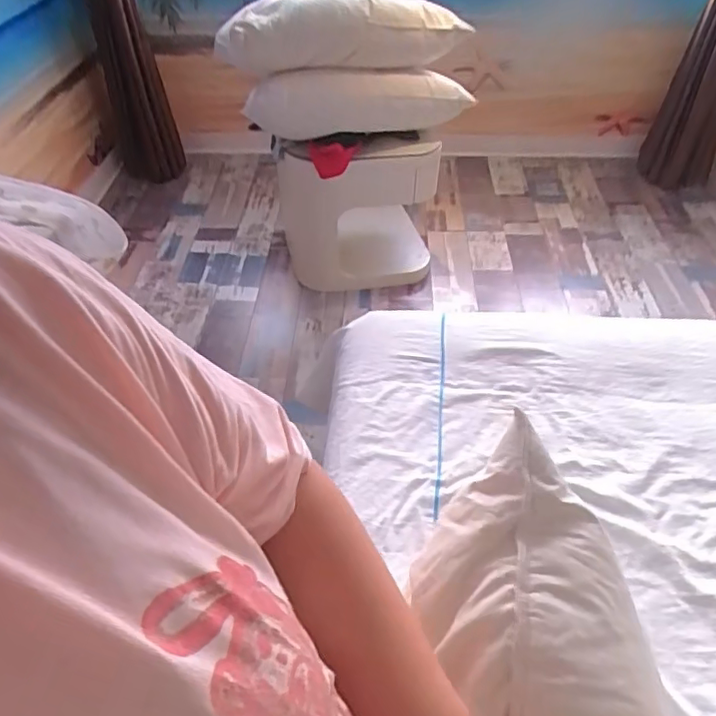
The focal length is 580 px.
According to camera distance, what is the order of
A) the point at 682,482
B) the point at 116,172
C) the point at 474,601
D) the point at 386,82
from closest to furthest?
the point at 474,601 < the point at 682,482 < the point at 386,82 < the point at 116,172

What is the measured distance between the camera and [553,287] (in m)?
2.195

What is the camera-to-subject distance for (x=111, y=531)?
21.4 centimetres

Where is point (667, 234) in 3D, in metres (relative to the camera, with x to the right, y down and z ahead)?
(1.327, -0.529, 2.495)

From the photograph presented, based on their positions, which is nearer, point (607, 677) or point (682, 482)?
point (607, 677)

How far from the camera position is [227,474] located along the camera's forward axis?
11.76 inches

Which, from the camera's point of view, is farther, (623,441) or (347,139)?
(347,139)

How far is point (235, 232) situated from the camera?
94.09 inches

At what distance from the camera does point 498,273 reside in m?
2.231

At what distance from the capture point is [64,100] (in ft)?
7.476

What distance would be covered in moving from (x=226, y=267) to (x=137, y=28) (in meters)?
0.972

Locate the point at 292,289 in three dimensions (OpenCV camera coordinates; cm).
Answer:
(-25.4, -26.6, 225.9)

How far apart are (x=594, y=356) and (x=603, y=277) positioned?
45.00 inches

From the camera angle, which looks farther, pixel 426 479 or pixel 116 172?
pixel 116 172

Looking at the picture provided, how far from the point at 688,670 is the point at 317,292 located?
165.3cm

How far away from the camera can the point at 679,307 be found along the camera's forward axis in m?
2.267

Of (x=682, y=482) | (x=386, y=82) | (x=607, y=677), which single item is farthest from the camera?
(x=386, y=82)

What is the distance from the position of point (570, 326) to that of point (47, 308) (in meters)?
1.223

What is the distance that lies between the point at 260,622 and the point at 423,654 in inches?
5.96

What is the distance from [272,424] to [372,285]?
173.4 cm

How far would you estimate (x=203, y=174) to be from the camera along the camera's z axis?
274.4 cm

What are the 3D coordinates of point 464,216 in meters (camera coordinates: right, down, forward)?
(0.488, -0.649, 2.669)

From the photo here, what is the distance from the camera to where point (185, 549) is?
0.239 m
